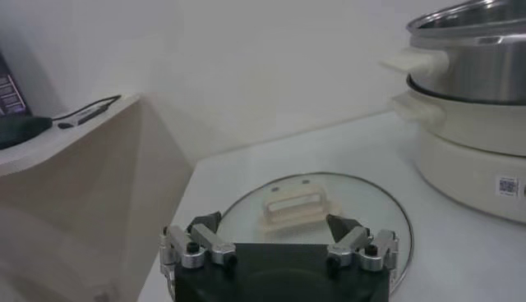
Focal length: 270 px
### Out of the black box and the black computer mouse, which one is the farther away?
the black box

